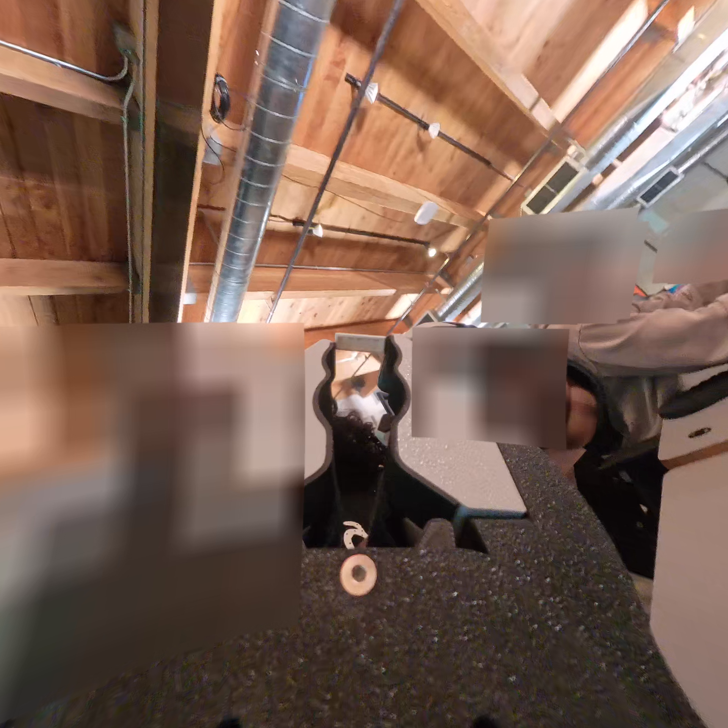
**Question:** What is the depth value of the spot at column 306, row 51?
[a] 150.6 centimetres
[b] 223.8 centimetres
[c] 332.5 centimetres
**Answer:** [a]

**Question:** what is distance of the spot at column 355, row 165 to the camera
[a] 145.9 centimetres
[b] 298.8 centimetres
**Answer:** [b]

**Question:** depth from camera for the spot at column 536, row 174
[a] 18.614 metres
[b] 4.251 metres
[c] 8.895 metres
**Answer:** [b]

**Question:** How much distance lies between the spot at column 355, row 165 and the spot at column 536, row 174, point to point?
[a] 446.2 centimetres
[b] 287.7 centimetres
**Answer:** [b]

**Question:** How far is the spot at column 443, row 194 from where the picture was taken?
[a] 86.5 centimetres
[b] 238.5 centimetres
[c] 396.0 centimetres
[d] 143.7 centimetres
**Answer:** [c]

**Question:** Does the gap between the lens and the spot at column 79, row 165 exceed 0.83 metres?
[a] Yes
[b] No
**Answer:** [a]

